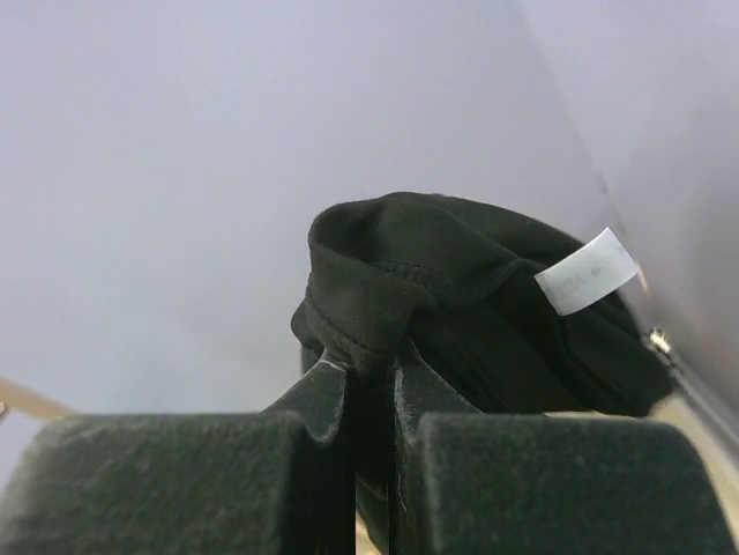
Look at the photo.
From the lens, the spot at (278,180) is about 44.4 centimeters away.
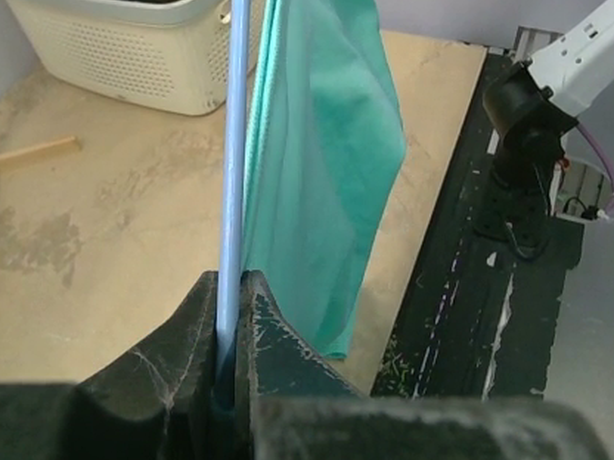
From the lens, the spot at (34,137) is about 81.8 centimeters away.
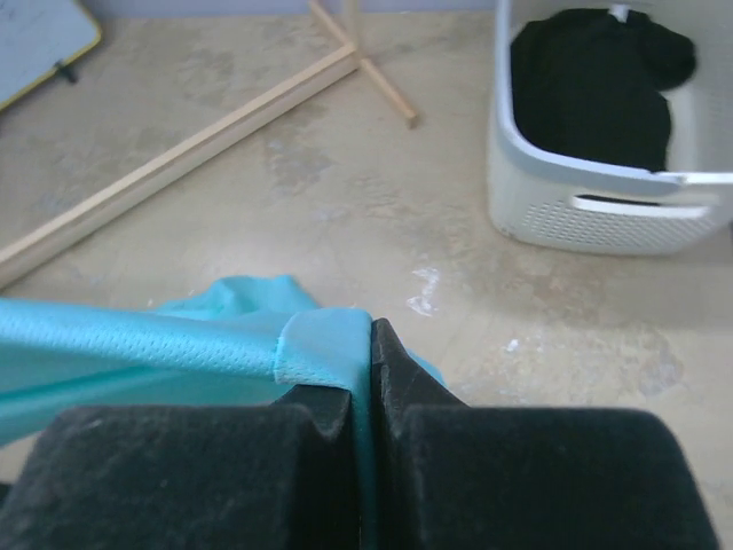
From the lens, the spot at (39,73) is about 68.2 centimeters away.
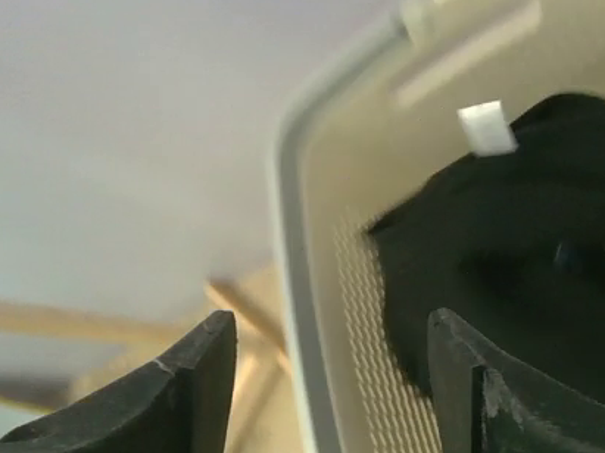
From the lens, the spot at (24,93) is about 41.0 centimeters away.
